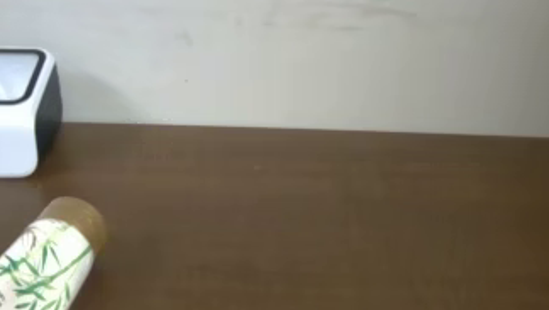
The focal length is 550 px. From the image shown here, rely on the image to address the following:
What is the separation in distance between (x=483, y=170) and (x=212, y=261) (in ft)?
1.01

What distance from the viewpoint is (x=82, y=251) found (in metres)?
0.35

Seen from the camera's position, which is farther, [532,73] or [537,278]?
[532,73]

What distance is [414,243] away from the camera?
17.04 inches

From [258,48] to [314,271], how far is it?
11.27 inches

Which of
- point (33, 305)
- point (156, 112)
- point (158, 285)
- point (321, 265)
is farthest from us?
point (156, 112)

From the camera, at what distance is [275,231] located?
44.1cm

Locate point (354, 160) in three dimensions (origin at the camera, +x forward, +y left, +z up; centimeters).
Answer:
(56.5, -8.2, -0.6)

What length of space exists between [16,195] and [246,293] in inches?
9.49

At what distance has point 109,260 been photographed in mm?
399

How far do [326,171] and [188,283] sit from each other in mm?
209

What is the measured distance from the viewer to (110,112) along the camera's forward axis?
628 mm

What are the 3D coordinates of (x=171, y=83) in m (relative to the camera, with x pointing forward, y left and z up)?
(0.613, 0.113, 0.077)

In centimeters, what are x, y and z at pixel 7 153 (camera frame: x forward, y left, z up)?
(49.3, 23.9, 0.1)

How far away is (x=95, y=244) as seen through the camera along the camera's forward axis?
0.37 m

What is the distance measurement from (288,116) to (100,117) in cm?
21.4

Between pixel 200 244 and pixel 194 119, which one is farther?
pixel 194 119

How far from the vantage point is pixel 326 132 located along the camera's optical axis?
62.7cm

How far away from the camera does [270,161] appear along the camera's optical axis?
55.4cm

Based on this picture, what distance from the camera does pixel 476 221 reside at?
1.529ft

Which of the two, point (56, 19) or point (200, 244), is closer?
point (200, 244)

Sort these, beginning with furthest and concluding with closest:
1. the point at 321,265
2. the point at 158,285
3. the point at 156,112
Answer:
the point at 156,112 > the point at 321,265 > the point at 158,285

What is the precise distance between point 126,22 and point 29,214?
0.23 m
